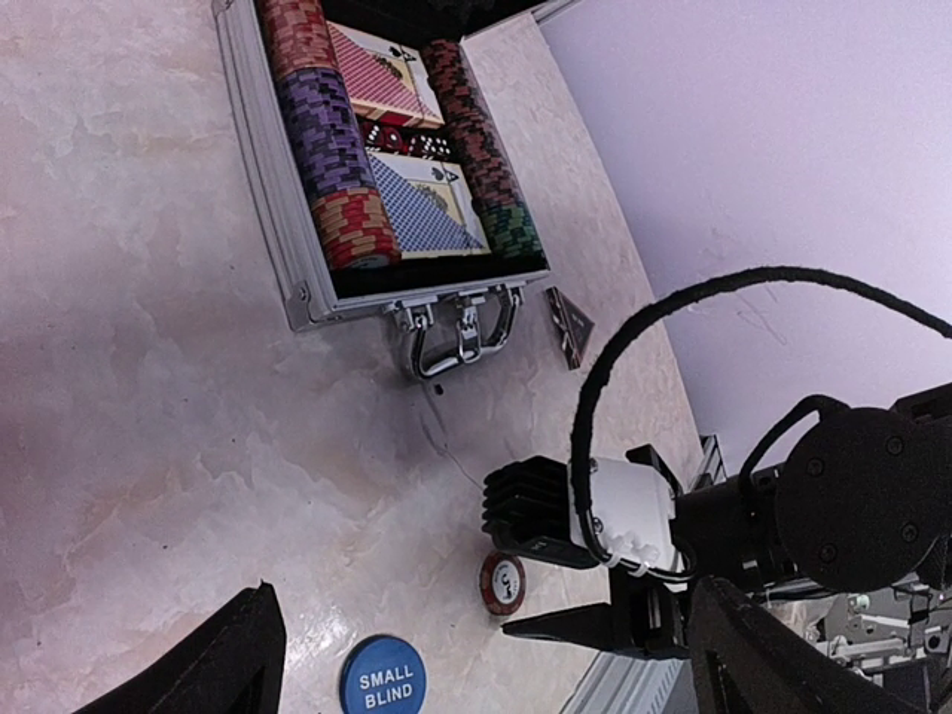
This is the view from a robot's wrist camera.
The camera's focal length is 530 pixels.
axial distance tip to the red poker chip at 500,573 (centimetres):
13.8
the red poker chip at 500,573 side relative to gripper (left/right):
right
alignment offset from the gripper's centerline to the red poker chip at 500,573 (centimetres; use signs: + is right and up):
(1.2, -14.8)
